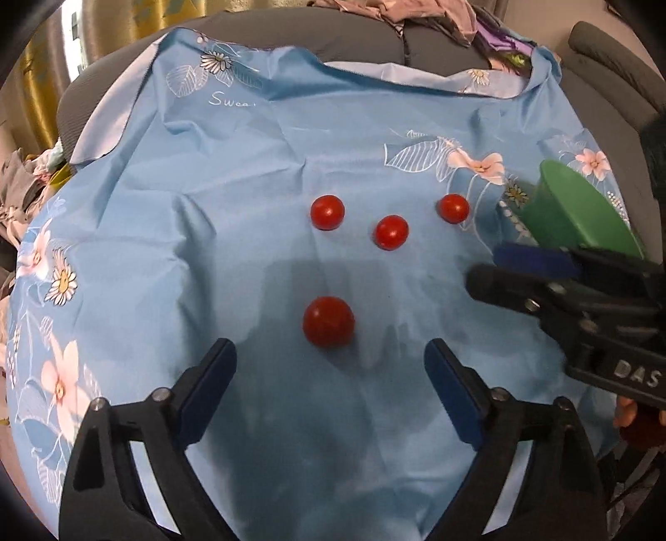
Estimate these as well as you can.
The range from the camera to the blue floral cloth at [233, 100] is 34.4 centimetres.
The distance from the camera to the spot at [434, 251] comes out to 20.0 centimetres.
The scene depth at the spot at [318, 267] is 18.5 centimetres.
